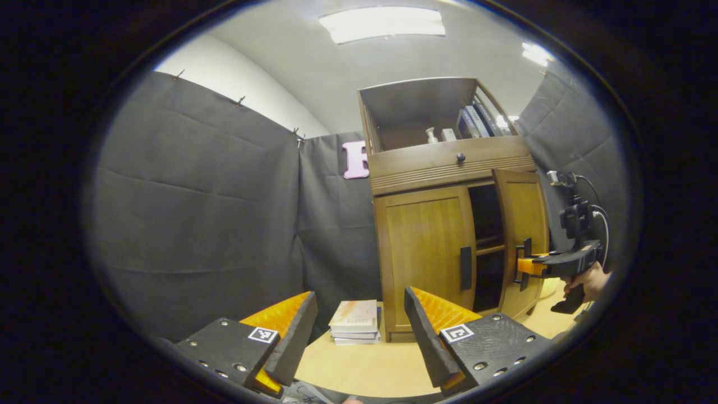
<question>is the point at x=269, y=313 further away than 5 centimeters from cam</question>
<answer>Yes.</answer>
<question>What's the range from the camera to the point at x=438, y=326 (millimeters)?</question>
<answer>71</answer>
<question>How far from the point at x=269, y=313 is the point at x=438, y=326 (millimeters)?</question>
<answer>103</answer>
